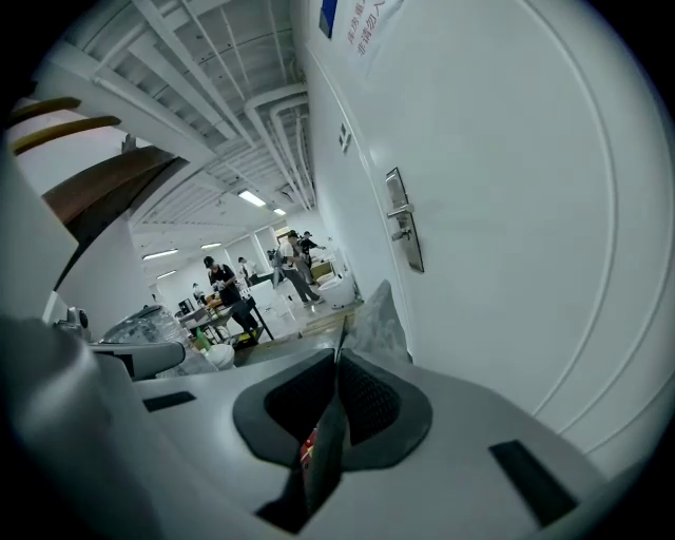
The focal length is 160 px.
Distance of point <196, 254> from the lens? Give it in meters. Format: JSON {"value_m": 3.689}
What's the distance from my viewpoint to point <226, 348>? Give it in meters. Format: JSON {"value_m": 1.215}
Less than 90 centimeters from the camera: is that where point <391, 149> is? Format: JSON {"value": true}
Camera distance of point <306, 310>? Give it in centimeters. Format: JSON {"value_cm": 312.9}
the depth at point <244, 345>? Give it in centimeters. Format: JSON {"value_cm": 189.9}
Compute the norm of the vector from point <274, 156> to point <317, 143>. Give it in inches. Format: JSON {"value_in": 30.7}
